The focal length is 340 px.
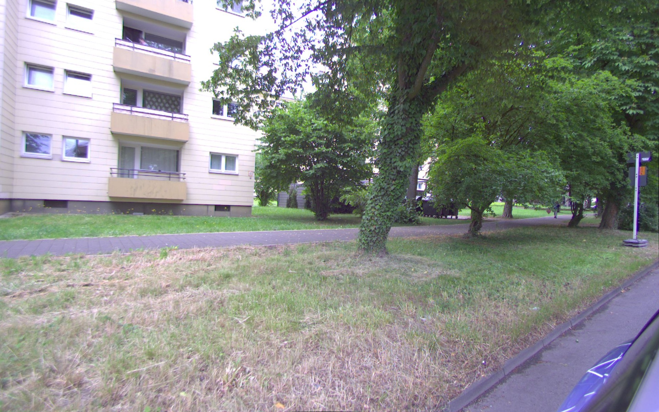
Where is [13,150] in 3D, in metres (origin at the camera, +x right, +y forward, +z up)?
(-12.11, 13.23, 1.93)

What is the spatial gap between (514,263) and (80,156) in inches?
737

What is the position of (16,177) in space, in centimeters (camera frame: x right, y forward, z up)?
(-1209, 1335, 93)

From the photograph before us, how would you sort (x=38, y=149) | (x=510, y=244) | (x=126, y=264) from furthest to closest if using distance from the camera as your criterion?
1. (x=38, y=149)
2. (x=510, y=244)
3. (x=126, y=264)

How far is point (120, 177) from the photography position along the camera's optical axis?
14.4 m

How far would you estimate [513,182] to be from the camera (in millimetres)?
7960

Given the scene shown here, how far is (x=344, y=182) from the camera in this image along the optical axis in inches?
610

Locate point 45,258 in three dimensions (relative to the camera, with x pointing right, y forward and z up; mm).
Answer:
(-4668, 5679, -910)

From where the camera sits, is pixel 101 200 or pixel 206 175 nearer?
pixel 101 200

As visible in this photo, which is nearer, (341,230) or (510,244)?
(510,244)

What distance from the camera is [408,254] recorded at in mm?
7378

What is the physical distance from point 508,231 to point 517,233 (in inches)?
13.3

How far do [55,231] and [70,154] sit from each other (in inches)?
367

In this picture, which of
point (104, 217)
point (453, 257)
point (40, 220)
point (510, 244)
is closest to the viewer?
point (453, 257)

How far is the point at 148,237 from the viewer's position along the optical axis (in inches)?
340

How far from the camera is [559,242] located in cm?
1102

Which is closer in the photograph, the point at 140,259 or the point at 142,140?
the point at 140,259

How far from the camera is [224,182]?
17267mm

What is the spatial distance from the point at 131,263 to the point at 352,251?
4.04m

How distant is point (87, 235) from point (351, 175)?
1109 centimetres

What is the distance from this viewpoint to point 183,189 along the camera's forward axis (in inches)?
616

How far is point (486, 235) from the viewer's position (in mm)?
11853

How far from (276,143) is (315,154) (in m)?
2.28
